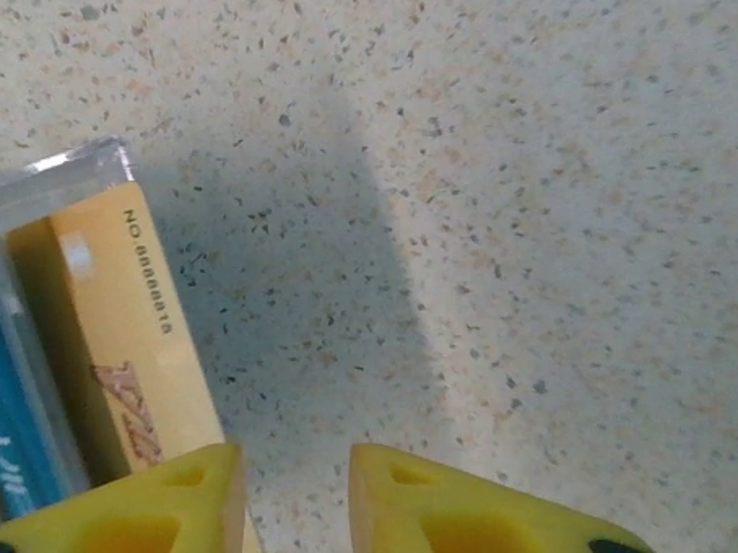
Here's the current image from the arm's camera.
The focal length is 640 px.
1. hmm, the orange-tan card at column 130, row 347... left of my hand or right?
From what I can see, left.
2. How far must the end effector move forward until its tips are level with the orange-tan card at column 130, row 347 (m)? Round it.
0.04 meters or so.
